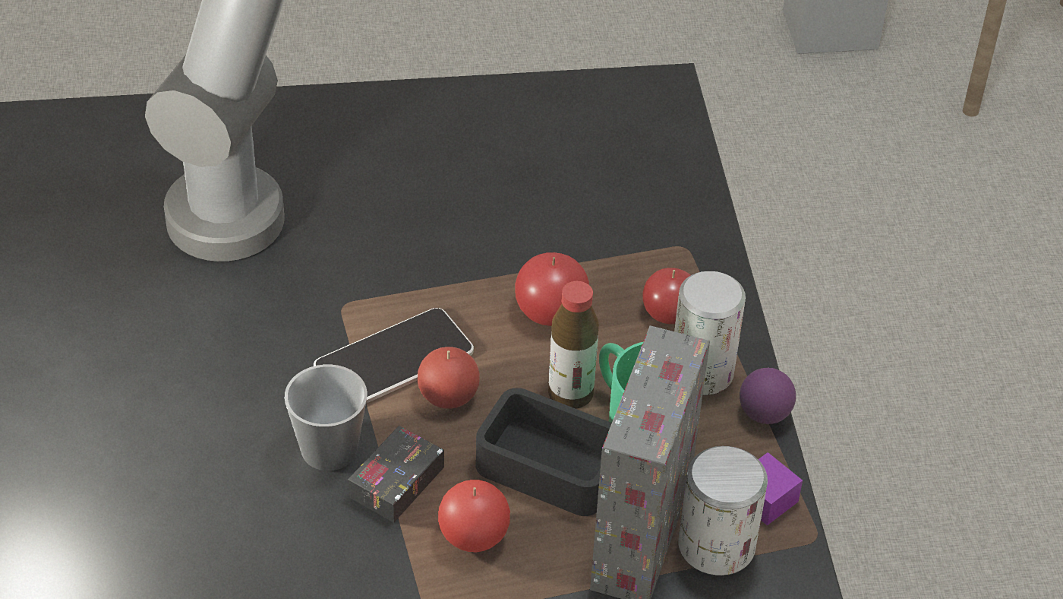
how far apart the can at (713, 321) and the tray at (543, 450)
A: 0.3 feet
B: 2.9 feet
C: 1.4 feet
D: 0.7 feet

D

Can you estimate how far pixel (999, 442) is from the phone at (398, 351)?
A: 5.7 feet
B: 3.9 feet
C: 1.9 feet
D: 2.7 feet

B

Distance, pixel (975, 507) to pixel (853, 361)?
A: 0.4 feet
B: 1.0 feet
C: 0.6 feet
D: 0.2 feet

B

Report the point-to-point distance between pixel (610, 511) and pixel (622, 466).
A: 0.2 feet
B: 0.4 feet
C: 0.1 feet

A

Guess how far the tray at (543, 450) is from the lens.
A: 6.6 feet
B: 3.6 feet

A

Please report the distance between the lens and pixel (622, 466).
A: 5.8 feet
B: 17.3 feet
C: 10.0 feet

A

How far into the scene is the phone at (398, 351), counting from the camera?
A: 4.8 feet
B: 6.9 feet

B

